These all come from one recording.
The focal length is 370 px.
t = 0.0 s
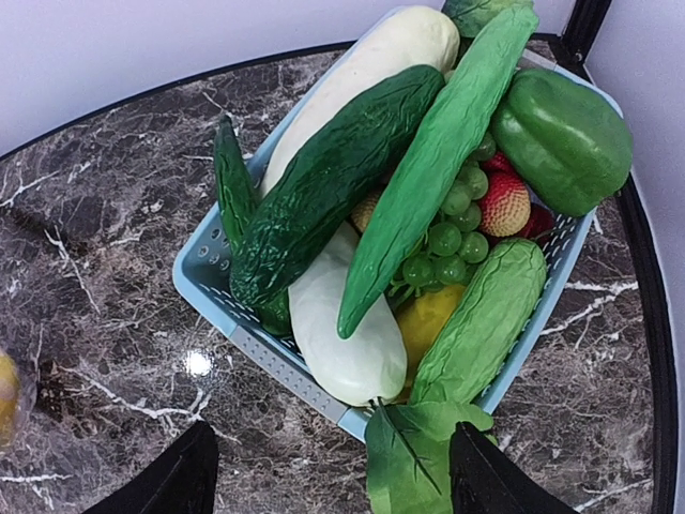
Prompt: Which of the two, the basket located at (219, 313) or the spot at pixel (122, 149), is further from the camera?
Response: the spot at pixel (122, 149)

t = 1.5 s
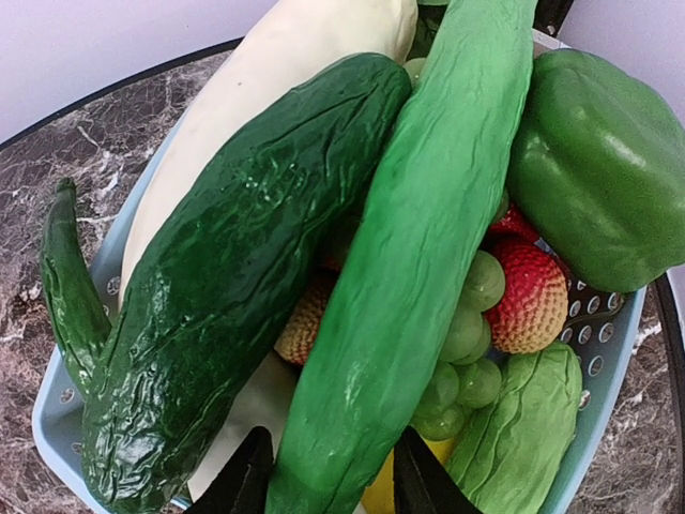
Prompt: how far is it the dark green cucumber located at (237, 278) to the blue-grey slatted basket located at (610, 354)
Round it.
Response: 5 in

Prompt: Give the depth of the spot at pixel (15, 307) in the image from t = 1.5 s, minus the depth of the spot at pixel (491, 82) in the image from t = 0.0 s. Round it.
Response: 2 in

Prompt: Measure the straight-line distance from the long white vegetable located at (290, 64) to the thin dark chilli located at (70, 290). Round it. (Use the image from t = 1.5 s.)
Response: 4 in

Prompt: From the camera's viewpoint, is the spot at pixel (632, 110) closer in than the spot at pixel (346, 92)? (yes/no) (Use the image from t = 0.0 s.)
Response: no

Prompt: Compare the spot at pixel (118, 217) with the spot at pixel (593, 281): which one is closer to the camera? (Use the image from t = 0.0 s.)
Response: the spot at pixel (593, 281)

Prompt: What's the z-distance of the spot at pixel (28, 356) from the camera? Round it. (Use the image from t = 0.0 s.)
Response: 13 in

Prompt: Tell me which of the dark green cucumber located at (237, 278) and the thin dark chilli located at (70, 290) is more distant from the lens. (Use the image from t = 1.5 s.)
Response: the thin dark chilli

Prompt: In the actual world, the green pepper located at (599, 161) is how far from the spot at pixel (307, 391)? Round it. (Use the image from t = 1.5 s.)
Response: 4 in

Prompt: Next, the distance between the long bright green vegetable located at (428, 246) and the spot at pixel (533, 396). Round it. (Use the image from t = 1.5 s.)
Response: 3 in

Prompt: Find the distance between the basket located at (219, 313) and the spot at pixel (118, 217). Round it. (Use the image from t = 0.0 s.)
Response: 9 in

